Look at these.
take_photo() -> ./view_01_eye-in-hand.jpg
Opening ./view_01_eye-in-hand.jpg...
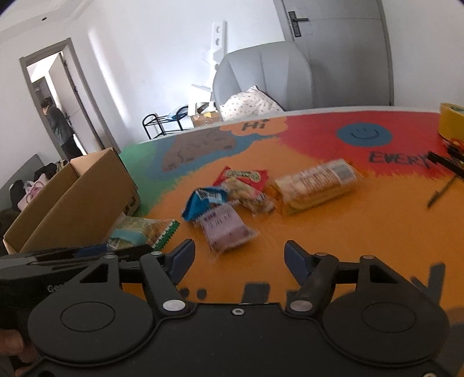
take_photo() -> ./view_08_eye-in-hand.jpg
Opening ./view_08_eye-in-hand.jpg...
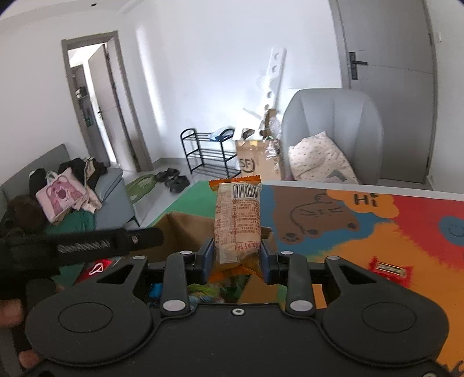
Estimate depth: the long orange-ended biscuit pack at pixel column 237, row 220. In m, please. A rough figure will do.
0.14
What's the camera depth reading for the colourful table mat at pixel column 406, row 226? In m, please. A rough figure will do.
0.31
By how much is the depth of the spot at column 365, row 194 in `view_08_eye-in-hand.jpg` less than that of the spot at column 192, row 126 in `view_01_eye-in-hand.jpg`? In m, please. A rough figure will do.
1.69
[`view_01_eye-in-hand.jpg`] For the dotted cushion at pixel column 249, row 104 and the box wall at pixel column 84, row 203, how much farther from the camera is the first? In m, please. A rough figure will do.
0.68
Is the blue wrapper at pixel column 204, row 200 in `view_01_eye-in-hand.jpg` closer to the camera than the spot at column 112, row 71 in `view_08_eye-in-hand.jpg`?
yep
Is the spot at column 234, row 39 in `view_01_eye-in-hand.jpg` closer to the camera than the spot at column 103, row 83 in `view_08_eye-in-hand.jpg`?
yep
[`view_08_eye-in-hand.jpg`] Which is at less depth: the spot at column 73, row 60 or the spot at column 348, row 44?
spot at column 348, row 44
